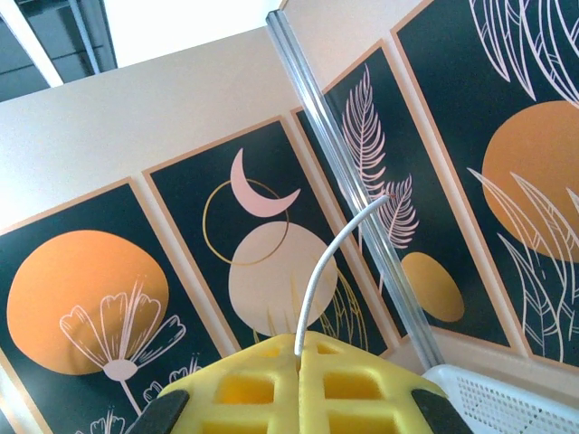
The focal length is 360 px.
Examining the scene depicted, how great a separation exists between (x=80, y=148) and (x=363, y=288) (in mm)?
669

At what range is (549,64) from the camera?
1.353ft

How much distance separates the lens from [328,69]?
0.751m

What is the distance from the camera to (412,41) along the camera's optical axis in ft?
1.805

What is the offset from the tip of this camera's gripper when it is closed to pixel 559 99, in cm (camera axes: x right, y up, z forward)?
(31.9, 17.8, 32.7)

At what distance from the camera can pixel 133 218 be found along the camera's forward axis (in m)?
0.684

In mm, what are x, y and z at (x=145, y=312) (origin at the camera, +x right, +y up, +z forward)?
(-278, -177, 685)

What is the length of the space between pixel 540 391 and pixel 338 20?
0.779m

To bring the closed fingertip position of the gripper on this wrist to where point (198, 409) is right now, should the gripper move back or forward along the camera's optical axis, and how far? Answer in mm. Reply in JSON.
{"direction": "back", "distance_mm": 35}

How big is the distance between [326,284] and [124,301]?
426mm

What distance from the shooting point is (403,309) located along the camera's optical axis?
88.2 cm

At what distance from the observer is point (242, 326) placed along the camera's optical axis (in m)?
0.753

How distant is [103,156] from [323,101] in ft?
1.553

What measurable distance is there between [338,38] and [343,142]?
0.727ft

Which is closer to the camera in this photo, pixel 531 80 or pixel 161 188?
pixel 531 80

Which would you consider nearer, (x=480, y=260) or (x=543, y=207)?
(x=543, y=207)

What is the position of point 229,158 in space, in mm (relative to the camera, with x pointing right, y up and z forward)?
(-127, 132, 759)

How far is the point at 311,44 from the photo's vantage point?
2.502 feet

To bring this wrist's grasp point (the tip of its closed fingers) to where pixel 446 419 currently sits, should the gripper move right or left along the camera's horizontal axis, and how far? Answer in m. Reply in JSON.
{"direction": "right", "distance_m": 0.022}

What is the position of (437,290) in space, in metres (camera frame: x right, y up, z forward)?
(0.328, -0.155, 0.787)

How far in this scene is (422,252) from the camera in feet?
2.521

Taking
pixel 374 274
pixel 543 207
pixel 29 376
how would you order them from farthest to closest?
pixel 374 274 > pixel 29 376 > pixel 543 207

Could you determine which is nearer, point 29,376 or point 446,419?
point 446,419

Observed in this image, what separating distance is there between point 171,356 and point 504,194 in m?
0.657

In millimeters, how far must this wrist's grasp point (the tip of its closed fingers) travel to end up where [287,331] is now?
727

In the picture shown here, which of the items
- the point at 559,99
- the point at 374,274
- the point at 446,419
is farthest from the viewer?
the point at 374,274

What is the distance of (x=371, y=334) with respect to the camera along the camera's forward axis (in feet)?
2.821
